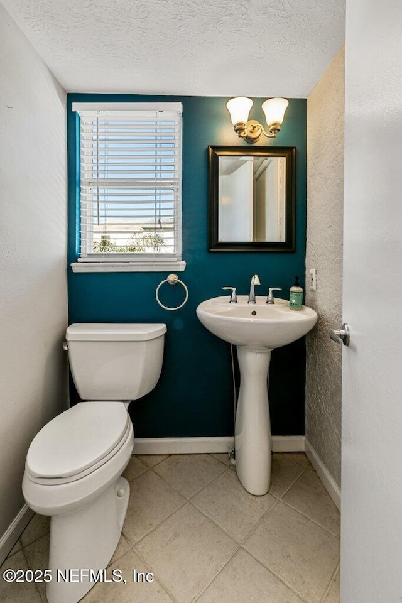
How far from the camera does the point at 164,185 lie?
1628mm

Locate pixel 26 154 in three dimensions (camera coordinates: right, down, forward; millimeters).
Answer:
(-770, -648, 1225)

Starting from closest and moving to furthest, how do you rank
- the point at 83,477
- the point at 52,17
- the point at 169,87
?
the point at 83,477
the point at 52,17
the point at 169,87

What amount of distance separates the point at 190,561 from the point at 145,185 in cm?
180

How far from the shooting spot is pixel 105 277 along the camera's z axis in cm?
162

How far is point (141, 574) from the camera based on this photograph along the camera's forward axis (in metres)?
1.03

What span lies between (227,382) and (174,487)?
1.98 feet

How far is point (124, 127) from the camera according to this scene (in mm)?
1604

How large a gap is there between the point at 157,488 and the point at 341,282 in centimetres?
136

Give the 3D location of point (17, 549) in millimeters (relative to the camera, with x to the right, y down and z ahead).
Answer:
(-741, 1005, 1121)

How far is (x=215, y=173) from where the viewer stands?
1573 millimetres

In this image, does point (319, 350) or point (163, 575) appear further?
point (319, 350)

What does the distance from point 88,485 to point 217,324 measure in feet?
2.42

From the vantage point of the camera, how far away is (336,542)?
3.76ft

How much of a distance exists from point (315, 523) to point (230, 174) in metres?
1.78

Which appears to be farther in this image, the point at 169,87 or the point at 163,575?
the point at 169,87

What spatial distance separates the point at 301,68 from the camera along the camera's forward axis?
1352 mm

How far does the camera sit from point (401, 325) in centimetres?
50

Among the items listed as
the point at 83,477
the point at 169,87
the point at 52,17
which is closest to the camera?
the point at 83,477

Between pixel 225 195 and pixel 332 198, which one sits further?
pixel 225 195

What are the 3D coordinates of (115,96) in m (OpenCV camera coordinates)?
(-0.48, -1.16, 1.57)

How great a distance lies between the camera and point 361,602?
0.64 meters

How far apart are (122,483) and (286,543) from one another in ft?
2.55
